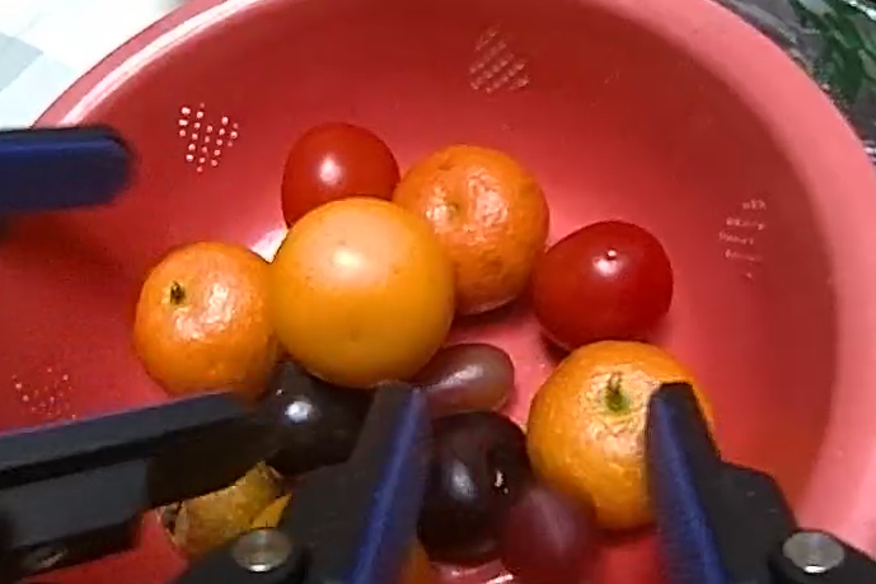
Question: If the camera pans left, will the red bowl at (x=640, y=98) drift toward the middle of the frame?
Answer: no

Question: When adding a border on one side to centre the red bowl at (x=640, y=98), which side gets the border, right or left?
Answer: right

